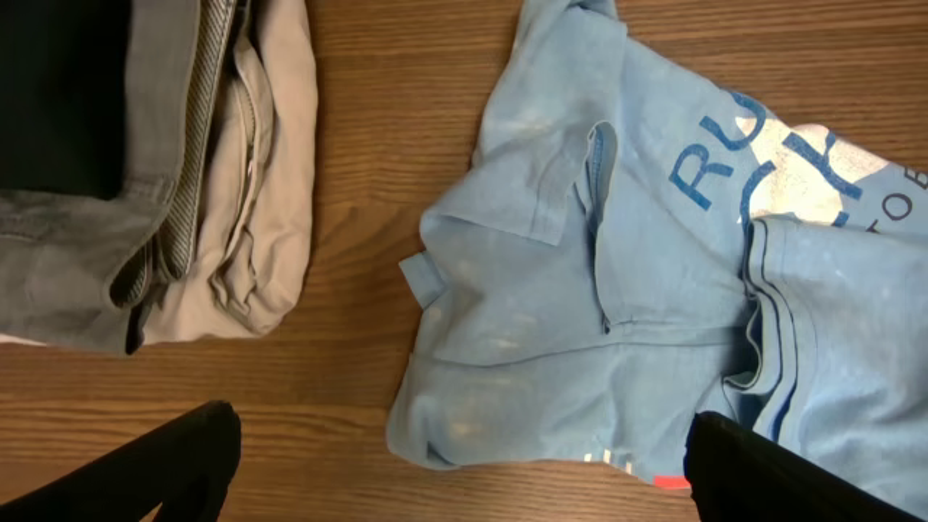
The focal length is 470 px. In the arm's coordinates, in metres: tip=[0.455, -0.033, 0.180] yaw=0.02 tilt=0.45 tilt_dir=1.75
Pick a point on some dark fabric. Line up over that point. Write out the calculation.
Dark fabric: at (63, 35)
Going straight down, the gripper lands at: (486, 319)
Offset right in the image ~ -0.154 m
Offset up in the image ~ 0.114 m
Image right, in the arm's axes = (cos(yaw), sin(yaw)) = (cos(0.02), sin(0.02)) = (1.000, 0.020)
Image up, in the arm's axes = (-sin(yaw), cos(yaw)) = (-0.020, 1.000)
Move = offset right * image right + offset up * image up = -0.154 * (1.000, 0.020) + 0.114 * (-0.020, 1.000) = (-0.156, 0.111) m
Goal = tip + move = (0.455, -0.033) + (-0.156, 0.111) = (0.299, 0.078) m
Distance to move = sqrt((-0.156)**2 + 0.111**2) = 0.191 m
Lined up to begin with (within 0.02 m)? 0.191 >= 0.02, so no
